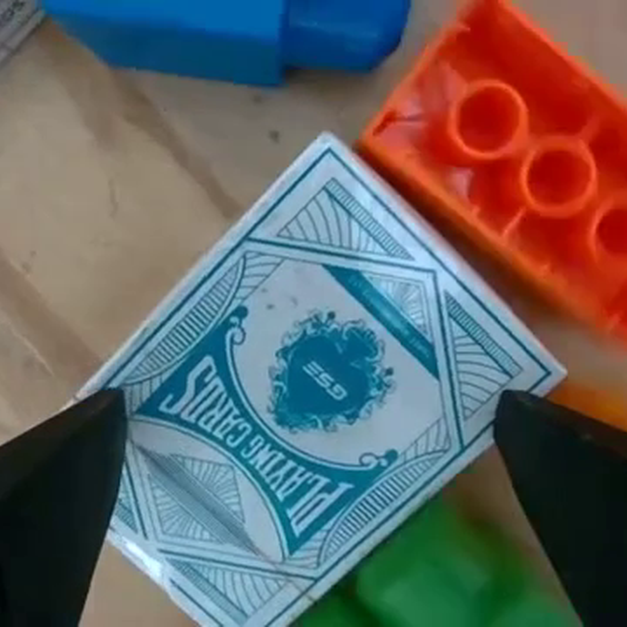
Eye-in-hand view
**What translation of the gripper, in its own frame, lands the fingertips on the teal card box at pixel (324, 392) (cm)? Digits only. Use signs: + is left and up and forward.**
[0.0, 0.6, -0.3]

